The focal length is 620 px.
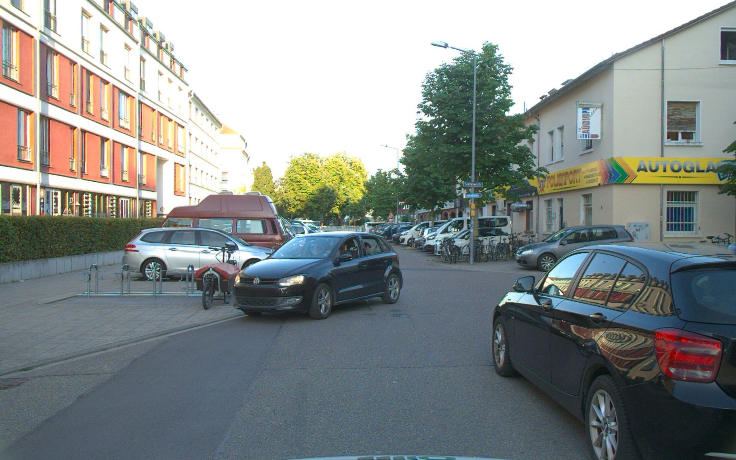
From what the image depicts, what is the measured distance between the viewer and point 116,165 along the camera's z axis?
41565mm

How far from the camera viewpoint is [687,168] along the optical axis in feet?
82.7

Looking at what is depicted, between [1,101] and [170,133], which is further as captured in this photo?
[170,133]

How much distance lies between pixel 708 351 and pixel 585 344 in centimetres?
105

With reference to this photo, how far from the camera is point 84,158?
3685 centimetres

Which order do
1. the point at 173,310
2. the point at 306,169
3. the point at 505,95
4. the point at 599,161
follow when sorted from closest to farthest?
the point at 173,310, the point at 599,161, the point at 505,95, the point at 306,169

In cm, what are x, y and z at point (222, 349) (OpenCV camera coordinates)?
(-193, 150, 788)

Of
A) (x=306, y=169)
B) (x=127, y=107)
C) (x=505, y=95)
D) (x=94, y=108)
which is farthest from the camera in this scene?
(x=306, y=169)

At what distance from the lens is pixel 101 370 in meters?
7.09

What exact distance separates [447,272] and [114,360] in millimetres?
14315

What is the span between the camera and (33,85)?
30583mm

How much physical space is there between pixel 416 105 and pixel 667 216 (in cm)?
1177

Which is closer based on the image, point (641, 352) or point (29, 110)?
point (641, 352)

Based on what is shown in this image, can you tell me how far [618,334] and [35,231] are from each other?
17.4m

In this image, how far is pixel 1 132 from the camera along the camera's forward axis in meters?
27.8

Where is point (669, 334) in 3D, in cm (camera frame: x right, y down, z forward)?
(167, 58, 349)

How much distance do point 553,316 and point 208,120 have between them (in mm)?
71778

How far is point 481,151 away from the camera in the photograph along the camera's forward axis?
2786cm

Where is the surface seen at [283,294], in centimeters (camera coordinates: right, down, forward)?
(-149, 107, 1014)

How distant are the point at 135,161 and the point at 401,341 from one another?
136 feet

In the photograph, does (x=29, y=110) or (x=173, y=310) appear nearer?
(x=173, y=310)

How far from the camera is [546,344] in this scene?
5263mm

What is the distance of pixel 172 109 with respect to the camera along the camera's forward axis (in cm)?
5478
